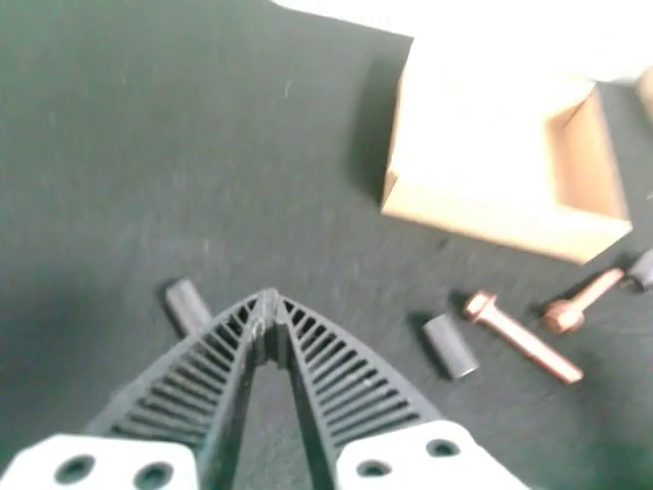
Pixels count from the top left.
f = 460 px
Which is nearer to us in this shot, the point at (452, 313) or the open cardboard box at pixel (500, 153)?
point at (452, 313)

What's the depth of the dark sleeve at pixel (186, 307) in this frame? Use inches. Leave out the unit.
10.3

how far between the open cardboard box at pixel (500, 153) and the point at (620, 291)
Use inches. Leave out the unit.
5.3

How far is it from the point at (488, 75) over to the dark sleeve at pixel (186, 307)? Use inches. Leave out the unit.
11.6

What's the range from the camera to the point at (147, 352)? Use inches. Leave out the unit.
9.7

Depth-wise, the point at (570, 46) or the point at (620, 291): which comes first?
point at (620, 291)

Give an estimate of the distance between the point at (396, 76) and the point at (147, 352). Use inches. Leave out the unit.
12.6

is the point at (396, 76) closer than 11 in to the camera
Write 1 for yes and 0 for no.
0

